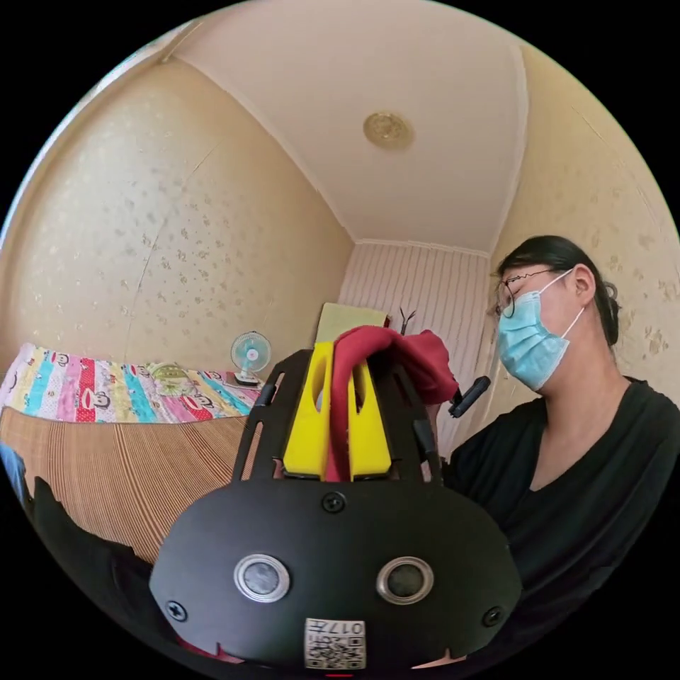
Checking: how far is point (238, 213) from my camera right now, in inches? 74.1 inches
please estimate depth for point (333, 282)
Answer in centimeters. 408.6 centimeters
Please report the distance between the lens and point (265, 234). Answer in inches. 91.8 inches
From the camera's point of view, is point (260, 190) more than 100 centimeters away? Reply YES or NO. YES
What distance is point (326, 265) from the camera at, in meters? 3.717 meters
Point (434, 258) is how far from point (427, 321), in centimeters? 141.2 centimeters
